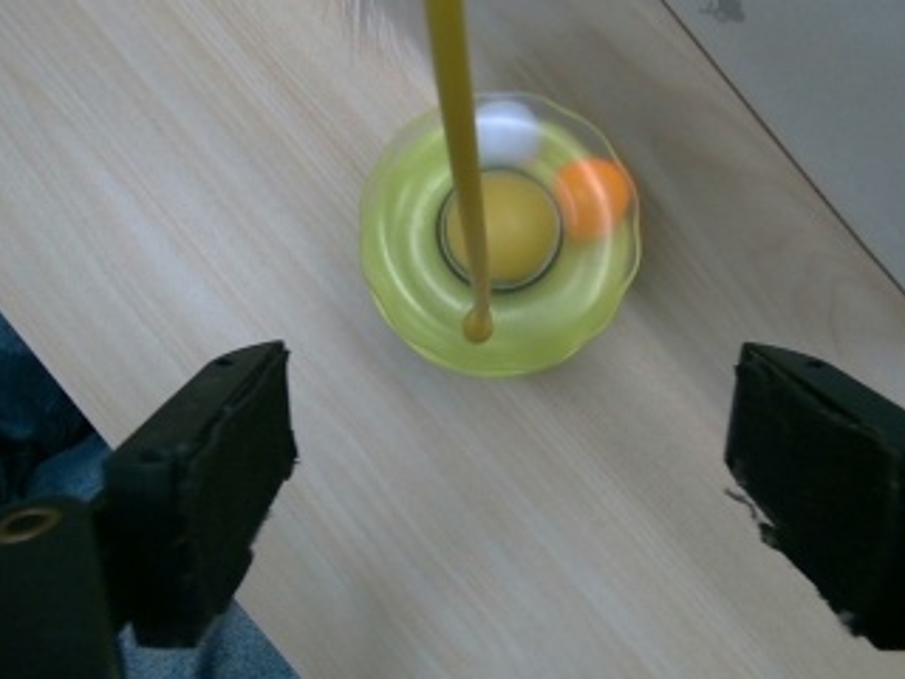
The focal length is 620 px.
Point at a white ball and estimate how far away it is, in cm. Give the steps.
Position in the image: (504, 120)
Opposite edges: (505, 100), (510, 165)
Apparent size = √((510 - 505)² + (165 - 100)²) = 65 px
Real size ≈ 1.9 cm
Distance from the camera = focal length × real size / apparent size = 620 × 1.9 / 65 = 18.1 cm
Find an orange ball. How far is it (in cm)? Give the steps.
Position in the image: (592, 185)
Opposite edges: (593, 159), (593, 236)
Apparent size = 236 - 159 = 77 px
Real size ≈ 2.2 cm
Distance from the camera = focal length × real size / apparent size = 620 × 2.2 / 77 = 17.7 cm
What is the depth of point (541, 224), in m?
0.176
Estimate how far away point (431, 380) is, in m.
0.238
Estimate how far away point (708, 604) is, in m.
0.233
